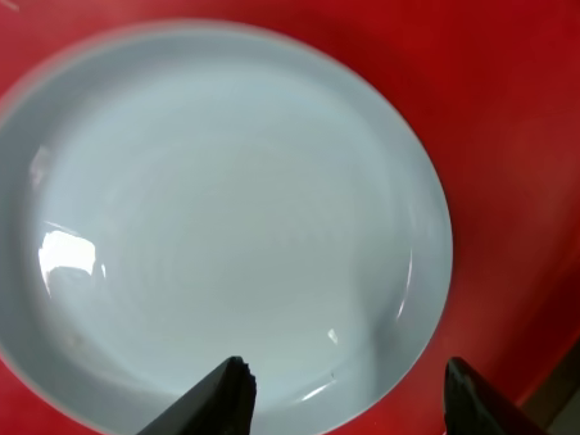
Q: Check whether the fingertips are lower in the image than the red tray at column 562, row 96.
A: Yes.
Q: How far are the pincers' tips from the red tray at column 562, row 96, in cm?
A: Estimated at 15.1 centimeters.
